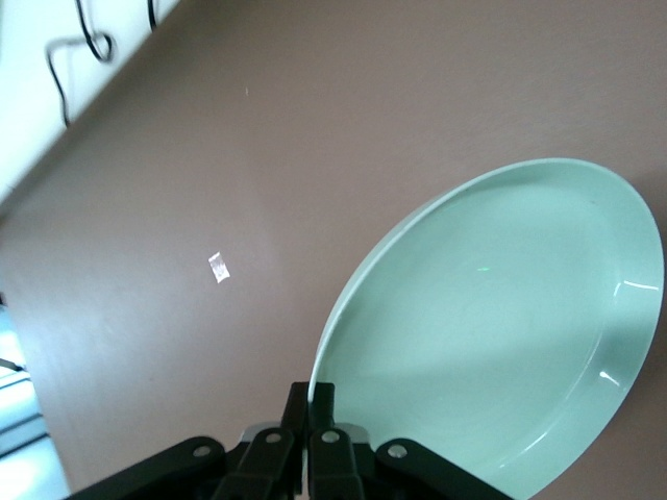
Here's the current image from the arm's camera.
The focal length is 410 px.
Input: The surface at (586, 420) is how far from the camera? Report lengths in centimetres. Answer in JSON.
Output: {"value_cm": 20.2}
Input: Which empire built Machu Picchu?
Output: The Inca Empire
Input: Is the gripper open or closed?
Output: Closed, on a thin rim
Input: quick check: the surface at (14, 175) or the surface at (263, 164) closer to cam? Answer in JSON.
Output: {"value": "surface at (263, 164)"}
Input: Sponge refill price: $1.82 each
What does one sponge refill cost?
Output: $1.82
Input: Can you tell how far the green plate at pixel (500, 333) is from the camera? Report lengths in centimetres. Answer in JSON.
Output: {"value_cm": 18.3}
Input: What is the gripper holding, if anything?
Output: The rim of a pale green plate
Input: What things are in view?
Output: Plate, gripper, brown surface, small white tag, black cables
